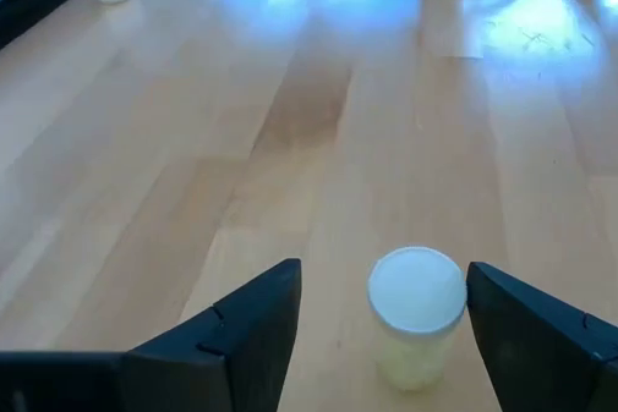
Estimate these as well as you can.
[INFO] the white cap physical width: 1.0 inches.
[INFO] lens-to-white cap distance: 4.3 inches.
